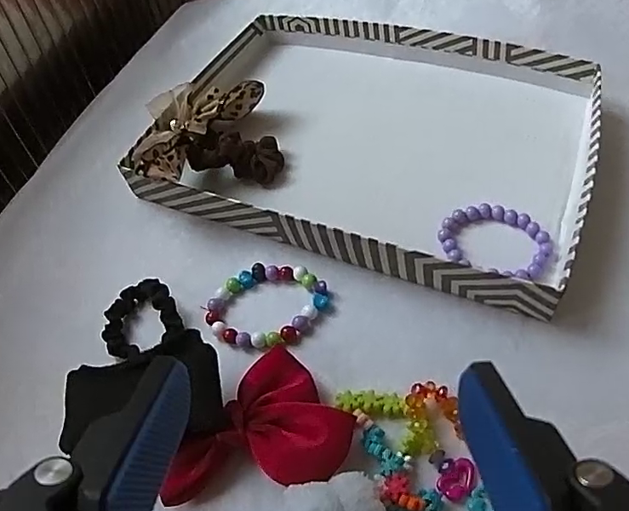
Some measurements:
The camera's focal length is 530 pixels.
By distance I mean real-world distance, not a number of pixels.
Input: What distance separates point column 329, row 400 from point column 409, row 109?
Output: ~0.250 metres
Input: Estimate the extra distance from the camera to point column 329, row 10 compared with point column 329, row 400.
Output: ~0.218 metres
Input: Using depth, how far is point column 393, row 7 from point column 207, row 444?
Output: ~0.432 metres
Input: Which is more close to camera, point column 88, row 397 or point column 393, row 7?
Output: point column 88, row 397
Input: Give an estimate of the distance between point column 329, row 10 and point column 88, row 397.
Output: ~0.428 metres
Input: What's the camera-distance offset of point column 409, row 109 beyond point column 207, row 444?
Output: ~0.162 metres
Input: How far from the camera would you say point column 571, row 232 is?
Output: ~0.302 metres
